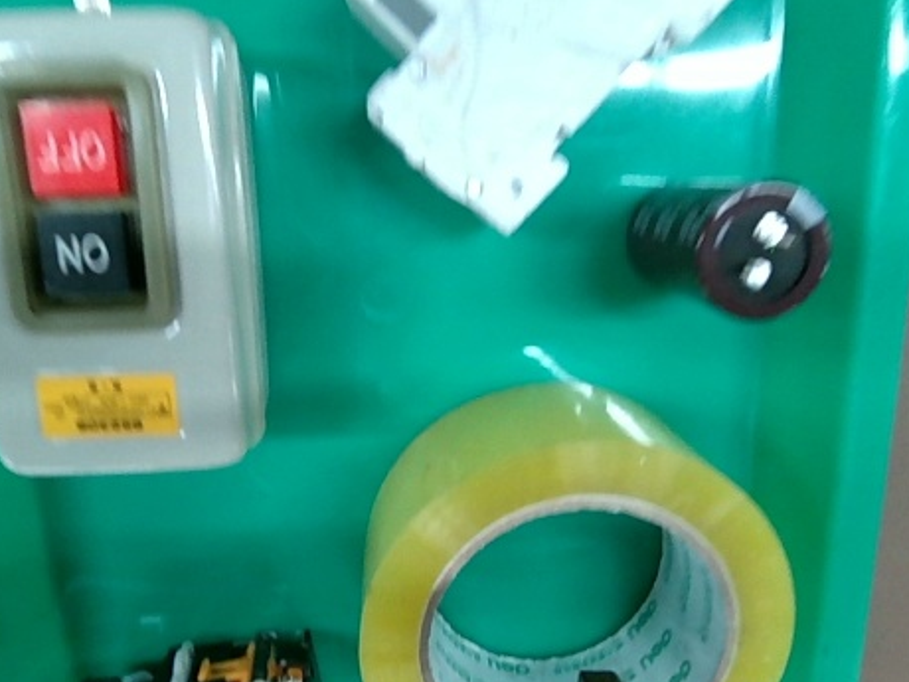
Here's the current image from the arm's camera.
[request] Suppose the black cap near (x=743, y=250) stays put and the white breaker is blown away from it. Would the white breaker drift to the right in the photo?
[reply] no
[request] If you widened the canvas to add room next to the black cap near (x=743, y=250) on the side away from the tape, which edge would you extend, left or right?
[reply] right
